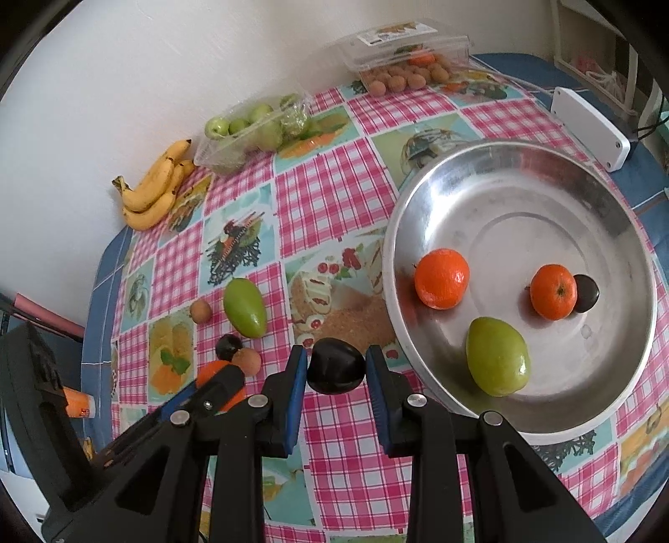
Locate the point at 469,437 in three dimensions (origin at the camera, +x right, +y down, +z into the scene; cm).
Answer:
(4.3, 4.8, 6.3)

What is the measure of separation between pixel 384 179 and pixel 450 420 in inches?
8.53

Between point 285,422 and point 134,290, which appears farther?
point 134,290

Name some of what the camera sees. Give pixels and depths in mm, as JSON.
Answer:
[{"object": "round steel bowl", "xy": [494, 166], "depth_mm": 170}, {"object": "dark glossy plum", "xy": [335, 366], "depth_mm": 114}]

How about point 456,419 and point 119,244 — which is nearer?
point 456,419

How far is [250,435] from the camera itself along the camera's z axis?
61 millimetres

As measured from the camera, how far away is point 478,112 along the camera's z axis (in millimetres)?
211

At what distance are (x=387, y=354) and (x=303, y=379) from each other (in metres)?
0.088

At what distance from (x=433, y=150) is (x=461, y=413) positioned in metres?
0.233

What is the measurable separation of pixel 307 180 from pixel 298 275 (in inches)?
4.51

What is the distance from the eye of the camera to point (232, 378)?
14.4cm

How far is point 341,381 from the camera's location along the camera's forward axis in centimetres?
11.3

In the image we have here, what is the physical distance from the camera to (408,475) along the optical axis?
133 mm

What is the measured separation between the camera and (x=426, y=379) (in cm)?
12.8

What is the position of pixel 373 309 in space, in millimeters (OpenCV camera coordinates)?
(30, 17, 189)

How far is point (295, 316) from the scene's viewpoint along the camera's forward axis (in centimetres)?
21.2

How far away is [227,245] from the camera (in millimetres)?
280

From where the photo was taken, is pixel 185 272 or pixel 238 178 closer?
pixel 185 272
